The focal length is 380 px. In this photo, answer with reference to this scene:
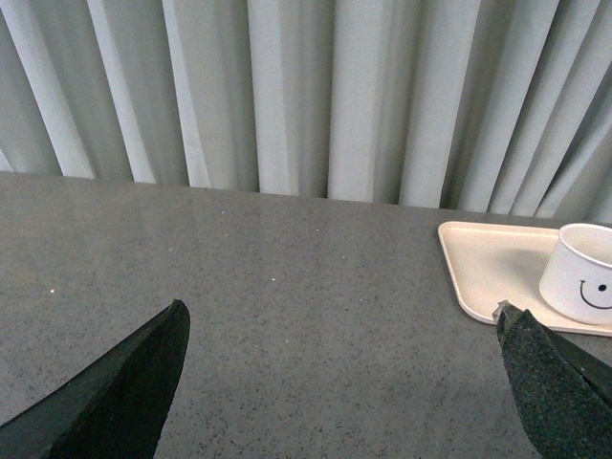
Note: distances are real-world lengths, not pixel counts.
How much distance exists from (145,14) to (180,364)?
0.644 metres

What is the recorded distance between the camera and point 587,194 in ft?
2.101

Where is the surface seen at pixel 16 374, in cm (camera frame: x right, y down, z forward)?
(-27.7, 13.3, 36.3)

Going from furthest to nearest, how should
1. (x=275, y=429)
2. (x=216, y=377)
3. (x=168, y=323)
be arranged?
(x=216, y=377), (x=275, y=429), (x=168, y=323)

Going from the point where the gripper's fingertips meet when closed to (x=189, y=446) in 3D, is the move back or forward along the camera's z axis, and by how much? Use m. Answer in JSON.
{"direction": "forward", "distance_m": 0.204}

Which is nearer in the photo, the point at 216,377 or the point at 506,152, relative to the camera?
the point at 216,377

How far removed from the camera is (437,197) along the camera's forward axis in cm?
66.2

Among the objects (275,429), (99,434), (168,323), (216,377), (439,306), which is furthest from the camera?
(439,306)

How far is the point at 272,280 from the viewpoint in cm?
49.1

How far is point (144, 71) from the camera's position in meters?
0.624

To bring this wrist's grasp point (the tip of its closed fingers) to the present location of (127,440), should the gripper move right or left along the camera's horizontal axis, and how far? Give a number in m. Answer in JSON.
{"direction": "left", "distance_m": 0.043}

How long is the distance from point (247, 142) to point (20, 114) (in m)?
0.427

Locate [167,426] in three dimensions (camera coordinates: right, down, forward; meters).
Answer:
(-0.116, 0.161, 0.319)

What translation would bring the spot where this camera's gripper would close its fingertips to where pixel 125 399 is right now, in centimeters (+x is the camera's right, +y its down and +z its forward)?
(-4.3, 0.9, -3.0)

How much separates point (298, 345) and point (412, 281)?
0.182 meters

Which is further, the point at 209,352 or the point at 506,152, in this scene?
the point at 506,152

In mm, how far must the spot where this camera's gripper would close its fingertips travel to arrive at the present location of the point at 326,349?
308

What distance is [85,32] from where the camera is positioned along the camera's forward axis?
608 mm

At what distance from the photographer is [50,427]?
5.9 cm

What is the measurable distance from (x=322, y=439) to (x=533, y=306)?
307 millimetres

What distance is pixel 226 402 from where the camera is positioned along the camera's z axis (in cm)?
34.0

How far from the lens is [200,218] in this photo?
631 mm

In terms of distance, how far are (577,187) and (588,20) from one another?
0.262 metres

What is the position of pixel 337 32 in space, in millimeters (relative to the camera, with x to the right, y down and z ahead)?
(45, -290, 541)

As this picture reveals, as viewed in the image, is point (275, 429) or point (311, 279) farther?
point (311, 279)

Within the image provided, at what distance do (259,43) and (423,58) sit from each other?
0.781 feet

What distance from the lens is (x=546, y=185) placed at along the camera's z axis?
624 mm
